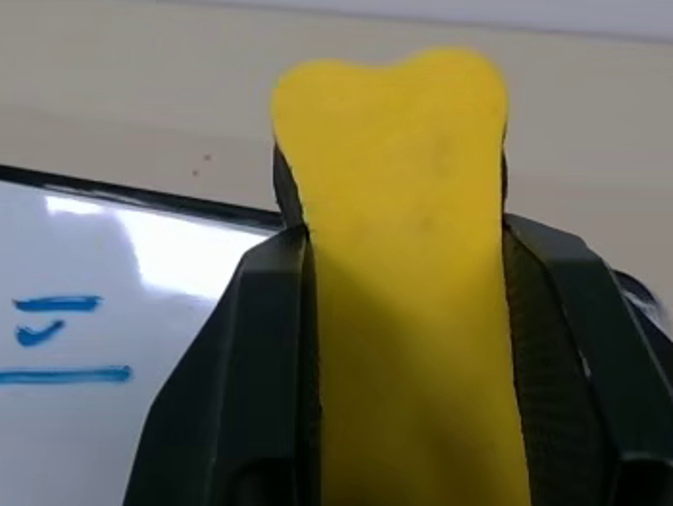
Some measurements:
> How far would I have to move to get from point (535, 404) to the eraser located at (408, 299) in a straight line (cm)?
1.9cm
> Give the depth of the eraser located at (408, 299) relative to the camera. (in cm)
9.3cm
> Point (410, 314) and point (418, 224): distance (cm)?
1.1cm
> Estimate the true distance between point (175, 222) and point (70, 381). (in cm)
4.8cm
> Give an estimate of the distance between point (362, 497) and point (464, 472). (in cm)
1.2cm
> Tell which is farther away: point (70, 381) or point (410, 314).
Point (70, 381)
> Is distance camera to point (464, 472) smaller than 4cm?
No
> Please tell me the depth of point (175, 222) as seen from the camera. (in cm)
19.5cm
